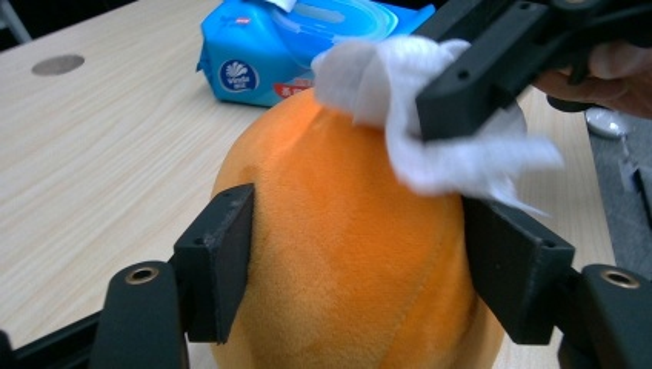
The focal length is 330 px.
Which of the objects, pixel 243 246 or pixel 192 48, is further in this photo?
pixel 192 48

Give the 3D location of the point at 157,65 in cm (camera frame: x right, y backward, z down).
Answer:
(-18.1, -35.7, -12.8)

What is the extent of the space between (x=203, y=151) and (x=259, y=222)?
7.49 inches

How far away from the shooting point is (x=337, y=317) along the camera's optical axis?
75 millimetres

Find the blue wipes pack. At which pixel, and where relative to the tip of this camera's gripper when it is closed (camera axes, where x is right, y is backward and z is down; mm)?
(308,46), offset (-23, -141, -113)

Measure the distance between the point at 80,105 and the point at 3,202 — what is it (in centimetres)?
11.8

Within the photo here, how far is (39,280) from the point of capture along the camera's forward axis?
182mm

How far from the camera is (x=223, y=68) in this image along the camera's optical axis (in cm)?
27.5

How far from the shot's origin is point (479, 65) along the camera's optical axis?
0.269 feet

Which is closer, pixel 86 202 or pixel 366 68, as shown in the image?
pixel 366 68

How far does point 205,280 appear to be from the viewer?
0.068 metres

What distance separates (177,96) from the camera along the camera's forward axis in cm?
31.4

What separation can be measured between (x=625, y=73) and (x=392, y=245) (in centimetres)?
10.1

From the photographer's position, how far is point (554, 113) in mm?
300

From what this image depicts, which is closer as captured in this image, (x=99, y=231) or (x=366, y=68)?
(x=366, y=68)

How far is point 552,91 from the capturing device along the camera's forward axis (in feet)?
0.515

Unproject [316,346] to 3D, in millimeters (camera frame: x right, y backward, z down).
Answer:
(-2, -75, 36)

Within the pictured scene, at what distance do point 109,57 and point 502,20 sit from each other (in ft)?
1.360
